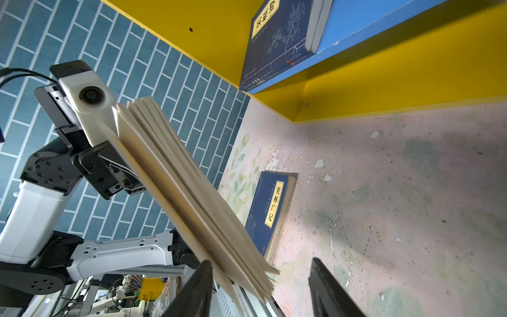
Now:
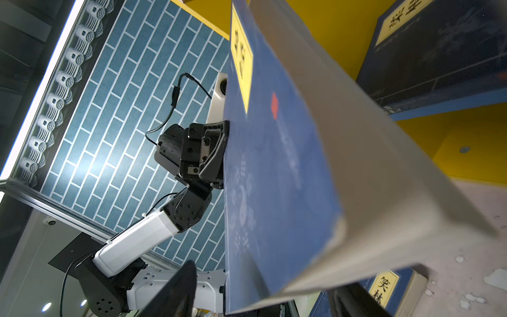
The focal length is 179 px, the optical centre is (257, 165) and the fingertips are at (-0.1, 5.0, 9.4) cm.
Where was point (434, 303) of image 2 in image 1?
[298, 189]
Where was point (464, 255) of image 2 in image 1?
[308, 159]
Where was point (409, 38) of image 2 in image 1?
[264, 38]
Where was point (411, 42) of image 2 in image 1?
[264, 40]
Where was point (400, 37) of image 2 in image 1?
[261, 36]
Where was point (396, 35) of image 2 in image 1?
[259, 34]
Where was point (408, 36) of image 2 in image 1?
[263, 36]
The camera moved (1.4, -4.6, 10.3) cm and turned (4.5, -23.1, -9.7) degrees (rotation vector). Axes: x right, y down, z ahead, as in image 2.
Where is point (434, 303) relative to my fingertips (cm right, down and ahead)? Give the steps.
Same point in image 1: (298, 189)
Lens distortion: small
Corrected for the turn = (298, 189) rotated by (-4.5, 23.1, 9.7) degrees = (381, 225)
Shift in y = 225 - 303 = -78 px
Pixels from centre = 225 - 165 = 60 px
Depth = (focal length * move down - pixels from centre * move ahead) / shift = (179 * (-4.6) - 60 * 10.3) / (-78) = (-823.4 - 618) / (-78) = -1441.4 / (-78) = 18.5 cm
Right of the camera ~ 18.4 cm
Down from the camera ~ 13.4 cm
Offset = (right, down, depth) - fingertips = (18.4, 13.4, 18.5) - (-0.1, 5.0, 9.4) = (18.5, 8.4, 9.1) cm
If I closed now, would that point be between the fingertips? no
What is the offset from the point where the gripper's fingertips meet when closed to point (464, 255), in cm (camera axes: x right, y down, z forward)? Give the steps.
Same point in image 1: (308, 159)
Lens distortion: small, but non-square pixels can throw off triangulation
Depth ~ 19.2 cm
Right of the camera ~ 22.3 cm
Down from the camera ~ 9.0 cm
Offset = (right, down, depth) - fingertips = (22.3, 9.0, 19.2) - (-0.1, 5.0, 9.4) = (22.4, 4.0, 9.8) cm
If I closed now, would that point be between the fingertips? no
